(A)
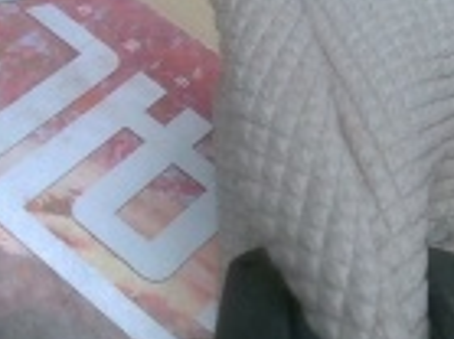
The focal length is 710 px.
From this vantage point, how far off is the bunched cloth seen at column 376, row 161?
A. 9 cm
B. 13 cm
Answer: A. 9 cm
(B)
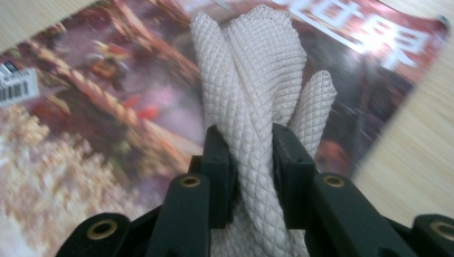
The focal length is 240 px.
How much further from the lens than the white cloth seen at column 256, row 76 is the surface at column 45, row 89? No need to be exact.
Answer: 4 cm.
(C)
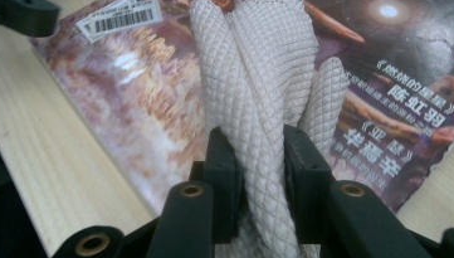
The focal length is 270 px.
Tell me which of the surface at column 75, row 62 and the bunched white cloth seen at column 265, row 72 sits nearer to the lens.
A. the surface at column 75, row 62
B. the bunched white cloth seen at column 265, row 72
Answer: B. the bunched white cloth seen at column 265, row 72
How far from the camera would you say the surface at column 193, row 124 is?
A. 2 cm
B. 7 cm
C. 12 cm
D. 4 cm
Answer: C. 12 cm
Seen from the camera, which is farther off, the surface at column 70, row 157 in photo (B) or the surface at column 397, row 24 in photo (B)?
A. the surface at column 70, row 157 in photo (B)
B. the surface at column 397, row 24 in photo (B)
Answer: B. the surface at column 397, row 24 in photo (B)
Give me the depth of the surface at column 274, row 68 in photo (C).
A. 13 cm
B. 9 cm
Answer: B. 9 cm
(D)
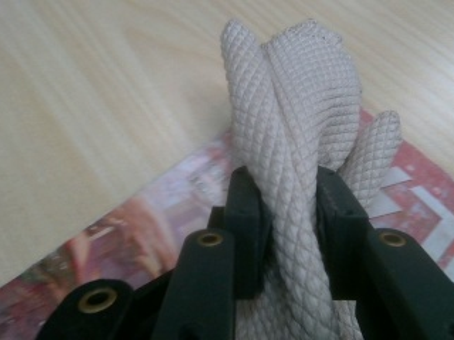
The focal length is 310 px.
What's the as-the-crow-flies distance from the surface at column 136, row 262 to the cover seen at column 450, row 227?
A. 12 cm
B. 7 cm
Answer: A. 12 cm
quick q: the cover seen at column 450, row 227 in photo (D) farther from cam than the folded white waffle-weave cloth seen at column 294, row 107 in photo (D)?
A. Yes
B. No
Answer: A. Yes
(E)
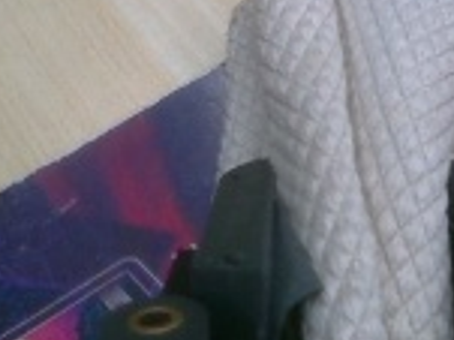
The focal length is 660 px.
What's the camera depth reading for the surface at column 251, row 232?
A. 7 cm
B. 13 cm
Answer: A. 7 cm
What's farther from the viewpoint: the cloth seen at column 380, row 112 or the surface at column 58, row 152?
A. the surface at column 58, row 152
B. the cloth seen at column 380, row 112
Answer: A. the surface at column 58, row 152
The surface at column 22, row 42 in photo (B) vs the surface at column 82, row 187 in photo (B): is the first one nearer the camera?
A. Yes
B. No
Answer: B. No
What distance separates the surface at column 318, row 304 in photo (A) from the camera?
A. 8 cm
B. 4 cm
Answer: A. 8 cm
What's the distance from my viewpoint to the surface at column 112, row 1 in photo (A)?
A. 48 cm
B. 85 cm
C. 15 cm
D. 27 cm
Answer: C. 15 cm
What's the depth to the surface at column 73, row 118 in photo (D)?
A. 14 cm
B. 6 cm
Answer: A. 14 cm
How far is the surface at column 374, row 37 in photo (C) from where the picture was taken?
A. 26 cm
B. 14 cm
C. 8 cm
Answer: B. 14 cm
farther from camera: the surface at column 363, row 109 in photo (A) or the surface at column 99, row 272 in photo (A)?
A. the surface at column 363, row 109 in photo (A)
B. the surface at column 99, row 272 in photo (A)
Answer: B. the surface at column 99, row 272 in photo (A)
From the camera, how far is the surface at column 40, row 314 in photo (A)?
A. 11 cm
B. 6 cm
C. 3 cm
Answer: A. 11 cm
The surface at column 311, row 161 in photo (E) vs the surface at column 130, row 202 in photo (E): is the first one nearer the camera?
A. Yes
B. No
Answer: A. Yes
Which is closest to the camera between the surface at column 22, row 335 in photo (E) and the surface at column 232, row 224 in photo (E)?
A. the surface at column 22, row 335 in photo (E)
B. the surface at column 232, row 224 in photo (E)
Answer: B. the surface at column 232, row 224 in photo (E)
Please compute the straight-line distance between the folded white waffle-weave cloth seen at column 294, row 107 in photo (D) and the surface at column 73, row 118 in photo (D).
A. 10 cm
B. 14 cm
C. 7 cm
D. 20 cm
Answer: A. 10 cm
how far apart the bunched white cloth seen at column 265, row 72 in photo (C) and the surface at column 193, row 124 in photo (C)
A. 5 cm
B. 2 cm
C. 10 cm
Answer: A. 5 cm
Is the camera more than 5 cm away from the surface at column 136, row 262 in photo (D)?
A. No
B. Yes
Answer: B. Yes
